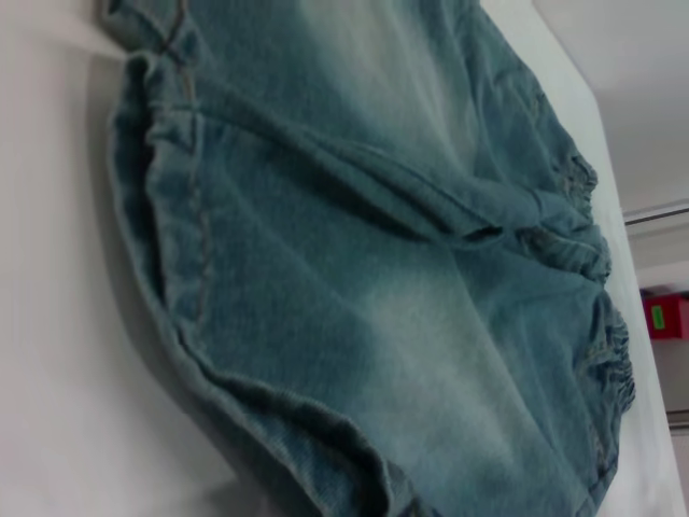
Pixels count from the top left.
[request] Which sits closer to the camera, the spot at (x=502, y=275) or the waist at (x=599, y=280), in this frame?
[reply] The spot at (x=502, y=275) sits closer.
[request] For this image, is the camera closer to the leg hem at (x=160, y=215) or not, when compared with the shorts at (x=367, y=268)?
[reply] Yep
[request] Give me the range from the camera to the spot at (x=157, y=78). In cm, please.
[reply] It's roughly 16 cm from the lens.
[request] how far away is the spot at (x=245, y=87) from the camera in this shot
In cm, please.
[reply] The spot at (x=245, y=87) sits about 22 cm away.
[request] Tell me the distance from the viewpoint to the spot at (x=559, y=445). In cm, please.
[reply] 39 cm or so.
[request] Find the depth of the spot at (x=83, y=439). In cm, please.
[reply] The spot at (x=83, y=439) sits about 14 cm away.
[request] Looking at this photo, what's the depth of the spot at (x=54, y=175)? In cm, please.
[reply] 15 cm.
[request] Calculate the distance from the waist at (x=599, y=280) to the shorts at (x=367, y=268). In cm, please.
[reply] They're about 33 cm apart.
